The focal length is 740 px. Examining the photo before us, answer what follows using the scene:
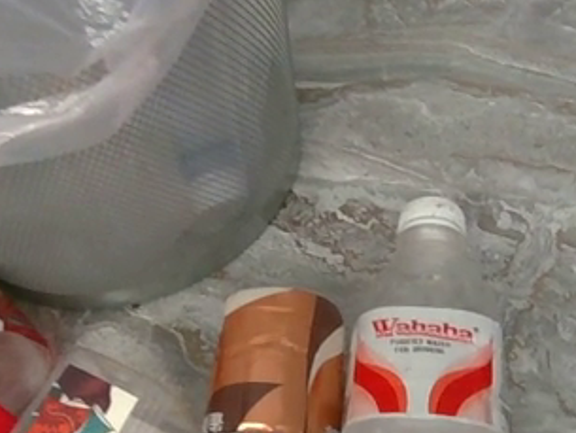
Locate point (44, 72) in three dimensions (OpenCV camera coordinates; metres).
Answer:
(-0.074, -0.043, 0.225)

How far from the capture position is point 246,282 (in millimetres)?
390

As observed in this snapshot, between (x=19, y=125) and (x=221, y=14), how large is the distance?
9.7cm

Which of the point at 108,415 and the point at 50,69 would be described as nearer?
the point at 50,69

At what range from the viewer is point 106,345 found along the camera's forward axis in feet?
1.247

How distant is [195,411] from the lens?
347mm

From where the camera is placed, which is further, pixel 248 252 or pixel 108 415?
pixel 248 252

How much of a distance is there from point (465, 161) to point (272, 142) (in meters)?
0.115

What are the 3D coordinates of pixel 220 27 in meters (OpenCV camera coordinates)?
(-0.027, -0.074, 0.297)

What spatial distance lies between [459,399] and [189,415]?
0.130 metres

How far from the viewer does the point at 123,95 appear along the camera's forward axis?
0.243m

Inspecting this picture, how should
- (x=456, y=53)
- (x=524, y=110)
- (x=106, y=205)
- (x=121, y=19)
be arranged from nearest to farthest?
(x=121, y=19)
(x=106, y=205)
(x=524, y=110)
(x=456, y=53)

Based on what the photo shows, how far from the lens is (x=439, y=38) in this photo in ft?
1.580

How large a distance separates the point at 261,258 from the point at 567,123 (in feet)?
0.621

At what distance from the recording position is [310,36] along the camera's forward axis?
1.655 ft

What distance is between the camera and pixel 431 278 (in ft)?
1.026

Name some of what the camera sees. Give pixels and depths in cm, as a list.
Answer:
- bin [152, 171]: 31.3 cm

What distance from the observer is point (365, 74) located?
47.3 cm
